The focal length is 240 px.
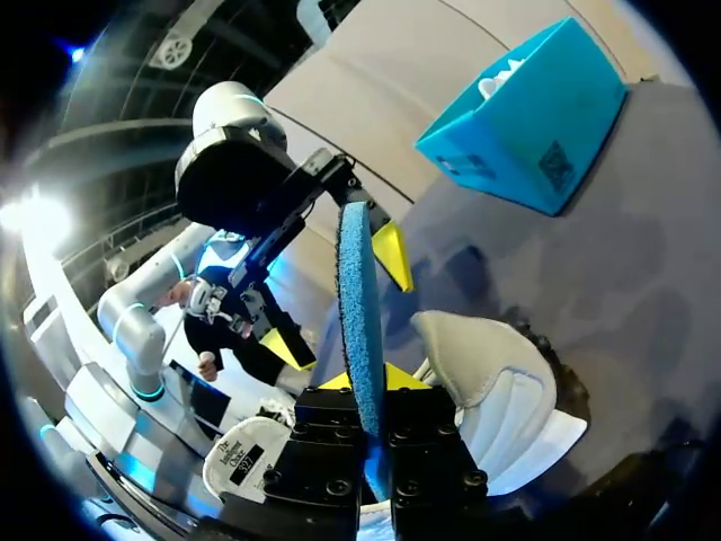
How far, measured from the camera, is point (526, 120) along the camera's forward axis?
0.509 feet

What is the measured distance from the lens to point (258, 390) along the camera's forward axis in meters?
2.151

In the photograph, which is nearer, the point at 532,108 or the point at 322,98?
the point at 532,108

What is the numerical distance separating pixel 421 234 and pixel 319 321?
1.985 m

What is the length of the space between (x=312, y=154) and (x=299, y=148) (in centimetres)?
156.0

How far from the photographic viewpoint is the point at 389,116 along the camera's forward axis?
1.323 metres

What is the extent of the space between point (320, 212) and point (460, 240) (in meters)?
1.595

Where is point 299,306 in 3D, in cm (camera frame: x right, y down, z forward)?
(-75.1, 28.0, 221.0)

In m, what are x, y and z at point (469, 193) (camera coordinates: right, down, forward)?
(0.187, -0.170, 0.434)

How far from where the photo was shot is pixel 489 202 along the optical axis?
34.5cm

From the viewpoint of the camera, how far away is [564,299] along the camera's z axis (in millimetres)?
150

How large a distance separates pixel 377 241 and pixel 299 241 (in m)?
1.992

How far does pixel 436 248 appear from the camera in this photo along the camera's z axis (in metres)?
0.430

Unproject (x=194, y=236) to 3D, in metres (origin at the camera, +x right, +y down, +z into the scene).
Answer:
(-0.489, -0.110, 0.493)

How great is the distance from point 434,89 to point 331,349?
168.7cm

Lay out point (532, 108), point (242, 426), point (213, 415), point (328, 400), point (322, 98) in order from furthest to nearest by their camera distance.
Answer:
point (213, 415) → point (322, 98) → point (532, 108) → point (242, 426) → point (328, 400)

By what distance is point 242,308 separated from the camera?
1.058 meters

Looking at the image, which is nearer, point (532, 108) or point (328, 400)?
point (328, 400)

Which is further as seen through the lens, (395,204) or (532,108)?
(395,204)

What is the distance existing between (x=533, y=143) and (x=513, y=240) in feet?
0.396

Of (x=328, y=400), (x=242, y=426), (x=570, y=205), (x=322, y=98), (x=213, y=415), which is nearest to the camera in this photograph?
(x=328, y=400)

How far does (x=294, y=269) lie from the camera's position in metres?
2.063

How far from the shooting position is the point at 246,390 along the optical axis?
210.8 cm
